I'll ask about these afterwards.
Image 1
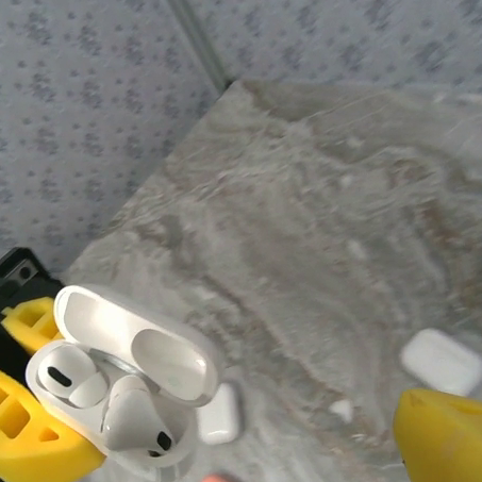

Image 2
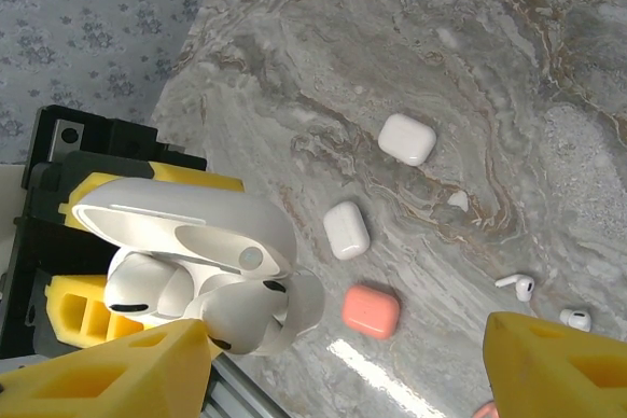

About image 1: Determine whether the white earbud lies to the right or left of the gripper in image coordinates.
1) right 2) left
2)
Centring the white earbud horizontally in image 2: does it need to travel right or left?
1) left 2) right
1)
